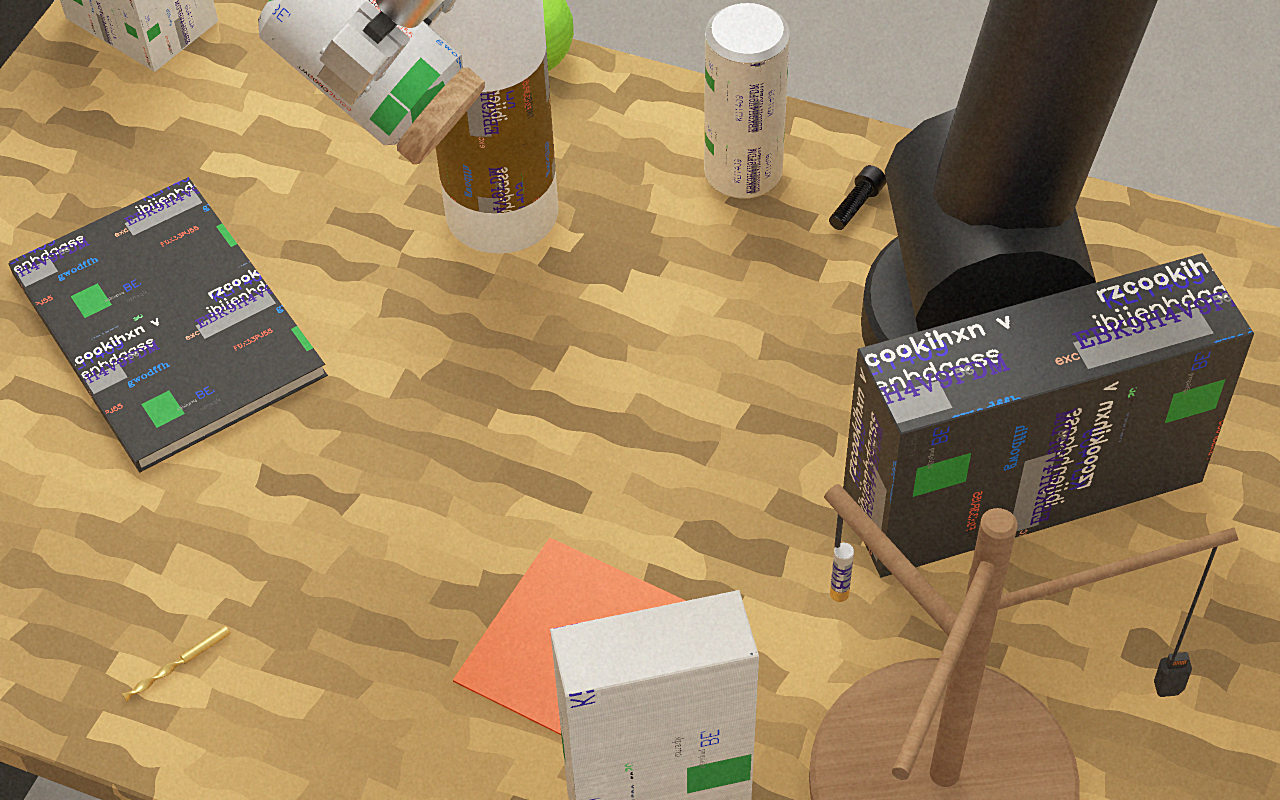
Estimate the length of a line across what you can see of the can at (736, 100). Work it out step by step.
True size ~ 5.1 cm
Opposite edges: (705, 100), (785, 101)
Apparent size = sqrt((785 - 705)**2 + (101 - 100)**2) = 80 px
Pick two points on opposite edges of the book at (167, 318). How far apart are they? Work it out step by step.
True size ~ 13.2 cm
Opposite edges: (78, 375), (252, 265)
Apparent size = sqrt((252 - 78)**2 + (375 - 265)**2) = 206 px
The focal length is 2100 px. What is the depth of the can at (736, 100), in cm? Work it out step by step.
Distance from the camera = focal length * true size / apparent size = 2100 * 5.1 / 80 = 133.9 cm
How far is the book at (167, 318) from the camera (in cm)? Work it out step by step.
Distance from the camera = focal length * true size / apparent size = 2100 * 13.2 / 206 = 134.6 cm
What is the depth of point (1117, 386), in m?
1.15
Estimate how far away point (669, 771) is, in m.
1.07
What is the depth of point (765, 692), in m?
1.19
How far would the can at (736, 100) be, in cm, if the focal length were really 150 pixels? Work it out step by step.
Distance from the camera = focal length * true size / apparent size = 150 * 5.1 / 80 = 9.6 cm
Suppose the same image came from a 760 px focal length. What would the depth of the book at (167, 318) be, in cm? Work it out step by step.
Distance from the camera = focal length * true size / apparent size = 760 * 13.2 / 206 = 48.7 cm
